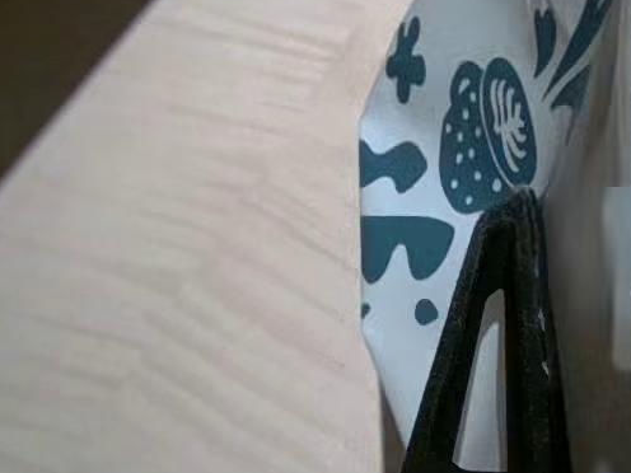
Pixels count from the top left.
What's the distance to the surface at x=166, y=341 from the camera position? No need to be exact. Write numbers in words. twenty-eight centimetres
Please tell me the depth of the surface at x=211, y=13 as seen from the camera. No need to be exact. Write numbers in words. thirty-five centimetres
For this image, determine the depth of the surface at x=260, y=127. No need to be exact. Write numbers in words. thirty-two centimetres
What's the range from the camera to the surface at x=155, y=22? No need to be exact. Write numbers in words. thirty-five centimetres
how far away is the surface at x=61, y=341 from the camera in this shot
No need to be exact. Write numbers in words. twenty-nine centimetres
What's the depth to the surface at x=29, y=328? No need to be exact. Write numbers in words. twenty-nine centimetres
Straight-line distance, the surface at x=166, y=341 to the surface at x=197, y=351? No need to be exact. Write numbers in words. one centimetre
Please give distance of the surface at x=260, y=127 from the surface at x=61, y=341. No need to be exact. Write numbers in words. ten centimetres
